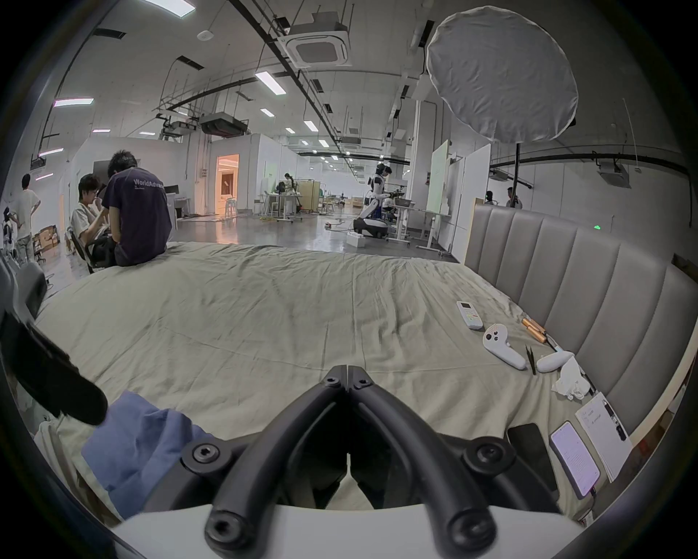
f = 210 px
**Question:** In three-dimensional space, how far apart are the point at <312, 412> and the point at <263, 423>?
1) 6.2 inches 2) 14.3 inches 3) 4.0 inches 4) 9.4 inches
**Answer:** 4) 9.4 inches

**Question:** Need depth of the point at <317, 396> from the camera.
1) 2.8 inches 2) 9.8 inches 3) 18.4 inches 4) 5.3 inches
**Answer:** 1) 2.8 inches

**Question:** What's the depth of the point at <331, 320> in this frame?
1) 18.6 inches 2) 32.8 inches
**Answer:** 1) 18.6 inches

**Question:** How far away from the viewer does the point at <304, 360> sit?
1) 6.3 inches 2) 13.6 inches 3) 2.9 inches
**Answer:** 2) 13.6 inches

**Question:** I'm wondering how far the point at <317, 396> is from the point at <331, 320>.
1) 15.9 inches 2) 10.9 inches 3) 7.5 inches 4) 23.2 inches
**Answer:** 1) 15.9 inches

